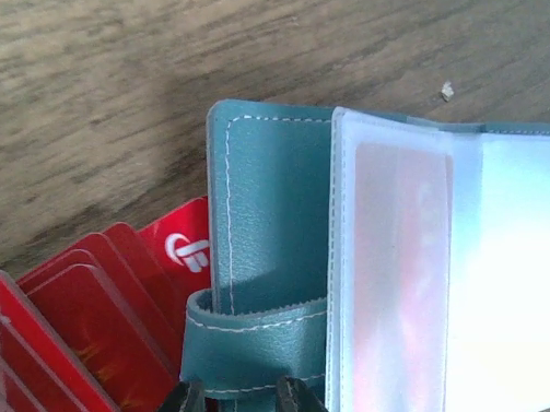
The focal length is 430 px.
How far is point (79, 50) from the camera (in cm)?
9.4
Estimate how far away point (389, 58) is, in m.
0.126
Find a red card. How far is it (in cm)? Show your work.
Location: (84, 308)
Endpoints: (83, 362), (134, 320)
Span in pixels = sqrt((134 - 83)^2 + (362 - 320)^2) = 66 px
True span ≈ 1.4 cm
Depth = focal length * true span / span in pixels = 430 * 1.4 / 66 = 9.1 cm
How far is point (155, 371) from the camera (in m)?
0.096
